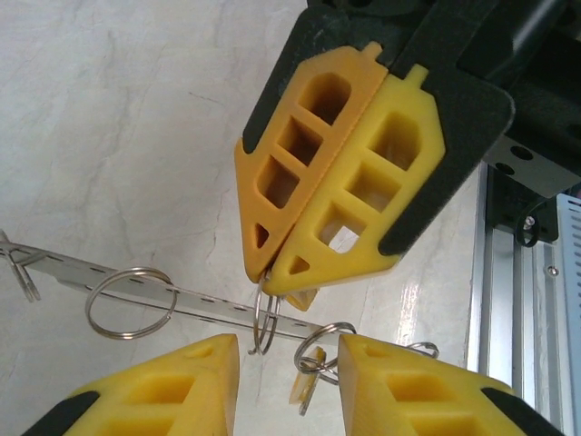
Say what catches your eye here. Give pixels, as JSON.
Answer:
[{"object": "keyring", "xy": [171, 310]}, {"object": "ring", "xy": [324, 350]}, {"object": "small key", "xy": [307, 389]}]

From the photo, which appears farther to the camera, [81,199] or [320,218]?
[81,199]

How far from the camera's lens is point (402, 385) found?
0.239 feet

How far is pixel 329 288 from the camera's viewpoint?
0.310 metres

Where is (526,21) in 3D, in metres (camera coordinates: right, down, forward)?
(0.044, -0.036, 0.065)

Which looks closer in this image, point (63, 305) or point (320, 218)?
point (320, 218)

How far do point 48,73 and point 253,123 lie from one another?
40.9 cm

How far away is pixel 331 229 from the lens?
9.5cm

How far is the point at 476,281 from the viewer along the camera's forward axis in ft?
1.080

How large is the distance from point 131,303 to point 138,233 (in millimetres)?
62

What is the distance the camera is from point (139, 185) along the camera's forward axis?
33.4 centimetres

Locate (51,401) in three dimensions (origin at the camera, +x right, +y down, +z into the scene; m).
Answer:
(-0.166, 0.129, 0.250)

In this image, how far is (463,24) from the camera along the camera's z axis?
0.222ft

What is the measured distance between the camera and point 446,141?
7.1cm

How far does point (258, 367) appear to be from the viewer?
0.275 meters

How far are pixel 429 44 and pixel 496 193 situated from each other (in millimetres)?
352

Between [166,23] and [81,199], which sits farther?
[166,23]

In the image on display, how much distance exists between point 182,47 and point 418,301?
15.13 inches
